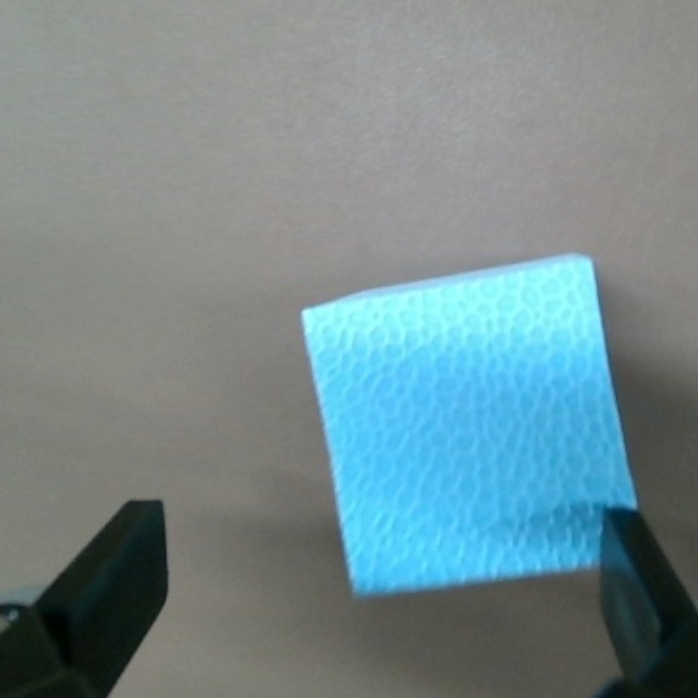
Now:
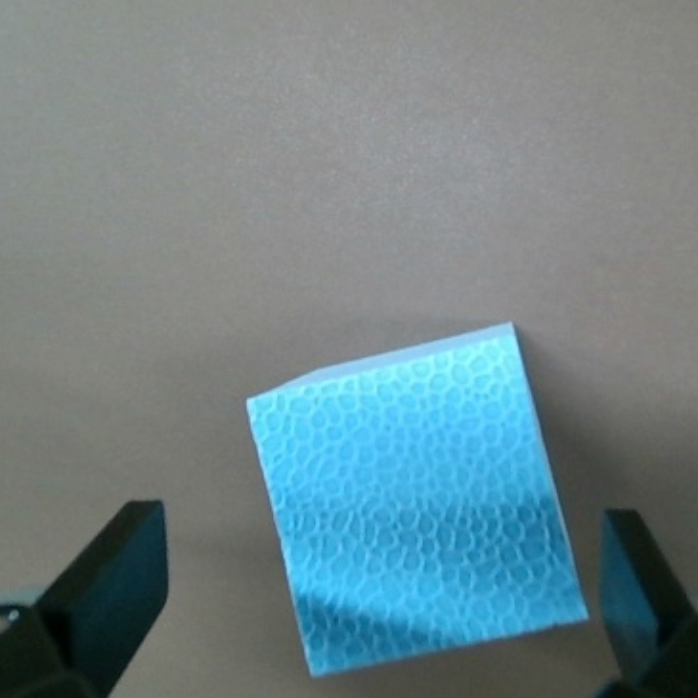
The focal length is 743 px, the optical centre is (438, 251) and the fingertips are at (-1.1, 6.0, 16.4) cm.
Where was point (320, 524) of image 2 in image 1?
[374, 444]
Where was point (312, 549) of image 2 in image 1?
[364, 468]
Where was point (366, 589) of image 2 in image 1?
[417, 512]
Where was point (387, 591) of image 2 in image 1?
[439, 515]
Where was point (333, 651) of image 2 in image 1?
[379, 571]
